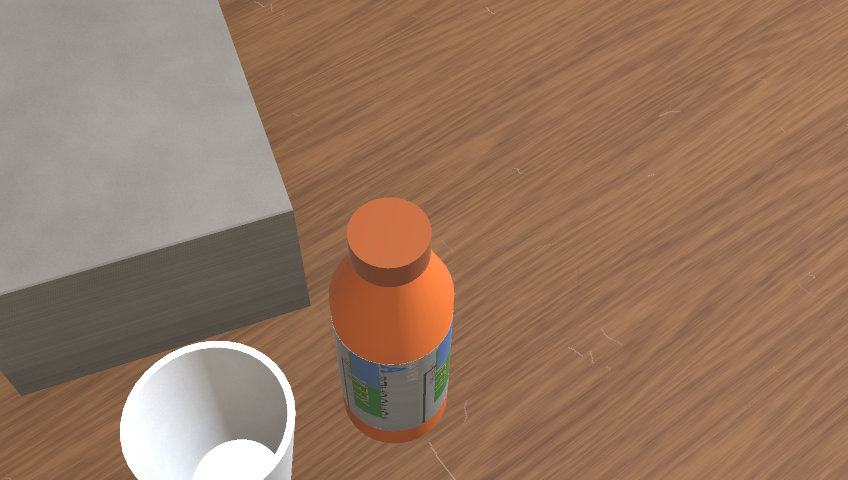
**Question:** Depth reading at the bottle @ (392, 322)? Roughly is fine.
**Answer:** About 36 cm

**Question:** Which one is less deep in the scene, pixel (384, 299) or pixel (684, 1)?
**Answer:** Pixel (384, 299)

**Question:** Between pixel (833, 115) and pixel (59, 134), which is at greater depth?
**Answer:** Pixel (833, 115)

**Question:** How far do you reckon the bottle @ (392, 322) is from pixel (833, 115)? Roughly is fine.
**Answer:** About 33 cm

**Question:** Q: distance between pixel (55, 360) and pixel (384, 299)? Roughly is fine.
**Answer:** About 18 cm

**Question:** Compute the depth of pixel (123, 362) in camera coordinates. Roughly is fine.
**Answer:** About 47 cm

**Question:** Not the pixel distance, the real one: how far is pixel (684, 1) from pixel (59, 134)? Roughly is fine.
**Answer:** About 38 cm

**Question:** please estimate depth for pixel (210, 437)
Roughly is fine.
**Answer:** About 43 cm

